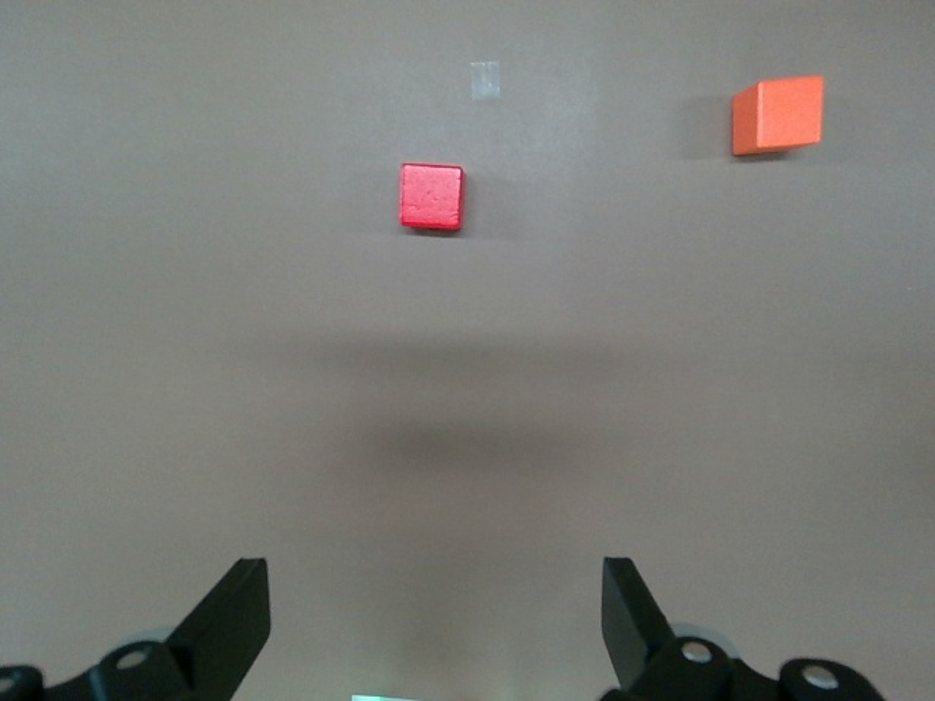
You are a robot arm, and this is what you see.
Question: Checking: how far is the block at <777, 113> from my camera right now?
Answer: Approximately 43.8 centimetres

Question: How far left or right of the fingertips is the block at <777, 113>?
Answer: Right: 24.8 centimetres

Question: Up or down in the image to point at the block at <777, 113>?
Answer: Up

